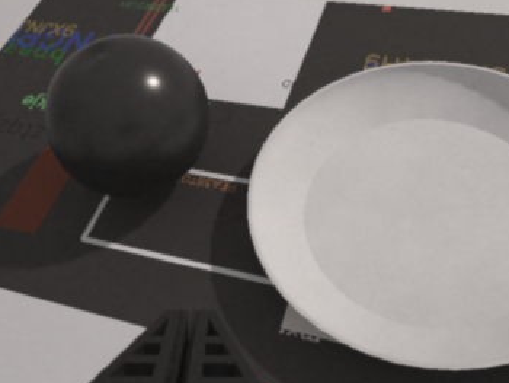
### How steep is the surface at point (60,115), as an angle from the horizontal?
49 deg.

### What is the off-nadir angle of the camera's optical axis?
38 deg.

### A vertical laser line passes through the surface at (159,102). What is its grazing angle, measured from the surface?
40 deg.

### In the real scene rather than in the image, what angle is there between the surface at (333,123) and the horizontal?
32 deg.

